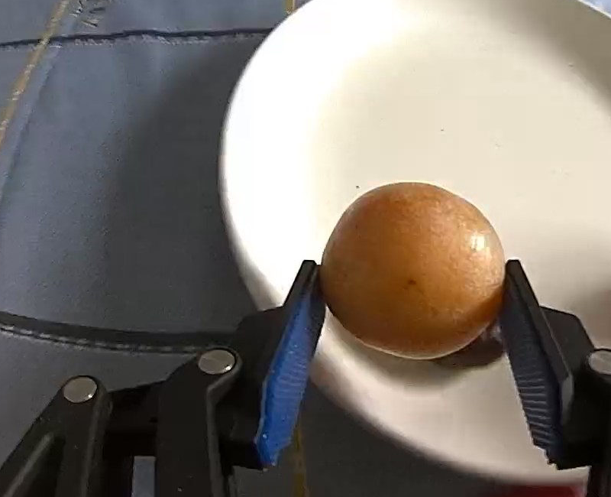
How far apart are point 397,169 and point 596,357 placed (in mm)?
141

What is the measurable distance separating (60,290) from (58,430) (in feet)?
0.428

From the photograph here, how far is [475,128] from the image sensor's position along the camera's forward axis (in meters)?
0.208

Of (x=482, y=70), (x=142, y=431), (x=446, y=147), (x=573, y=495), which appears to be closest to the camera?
(x=142, y=431)

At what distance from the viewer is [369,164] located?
0.198 metres

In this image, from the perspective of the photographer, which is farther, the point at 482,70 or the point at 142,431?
the point at 482,70

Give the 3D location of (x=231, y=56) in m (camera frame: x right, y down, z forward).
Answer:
(-0.042, -0.098, 0.233)

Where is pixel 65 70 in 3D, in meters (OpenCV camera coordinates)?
(-0.142, -0.090, 0.230)

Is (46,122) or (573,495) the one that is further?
(46,122)

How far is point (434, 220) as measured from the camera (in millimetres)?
103

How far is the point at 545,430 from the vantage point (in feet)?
0.225

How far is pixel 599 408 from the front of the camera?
0.063 metres

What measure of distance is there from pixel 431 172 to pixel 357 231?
0.341ft

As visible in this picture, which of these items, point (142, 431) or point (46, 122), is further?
point (46, 122)

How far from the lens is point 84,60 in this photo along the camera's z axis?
23.3 cm

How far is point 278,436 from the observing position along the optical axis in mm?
76

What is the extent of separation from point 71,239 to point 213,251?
6.6 centimetres

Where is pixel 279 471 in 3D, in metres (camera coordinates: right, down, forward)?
(-0.013, 0.079, 0.155)

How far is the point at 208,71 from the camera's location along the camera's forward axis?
0.229 m

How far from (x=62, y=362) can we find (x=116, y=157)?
0.095 m

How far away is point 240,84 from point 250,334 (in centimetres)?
11.6

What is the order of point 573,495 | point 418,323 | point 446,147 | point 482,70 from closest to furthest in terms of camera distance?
point 418,323 → point 573,495 → point 446,147 → point 482,70

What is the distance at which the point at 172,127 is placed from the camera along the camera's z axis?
213 mm
